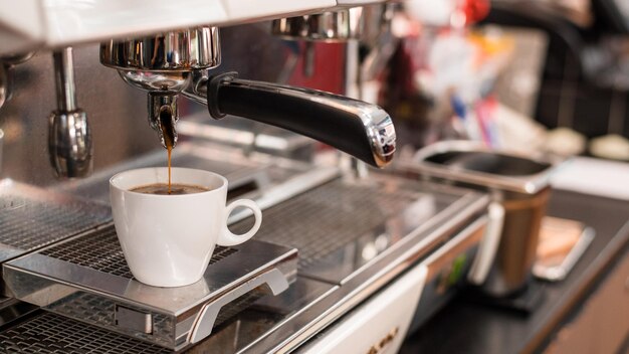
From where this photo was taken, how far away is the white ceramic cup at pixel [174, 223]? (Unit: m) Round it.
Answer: Roughly 0.74 m.
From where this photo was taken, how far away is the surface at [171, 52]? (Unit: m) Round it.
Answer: Roughly 0.71 m.
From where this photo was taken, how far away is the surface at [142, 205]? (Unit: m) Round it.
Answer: Roughly 0.74 m.
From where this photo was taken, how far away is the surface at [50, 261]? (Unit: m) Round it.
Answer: Roughly 0.78 m.
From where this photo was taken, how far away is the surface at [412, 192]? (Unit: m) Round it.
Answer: Roughly 1.07 m.
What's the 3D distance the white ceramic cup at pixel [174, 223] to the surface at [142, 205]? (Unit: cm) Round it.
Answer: Best guess: 2 cm.
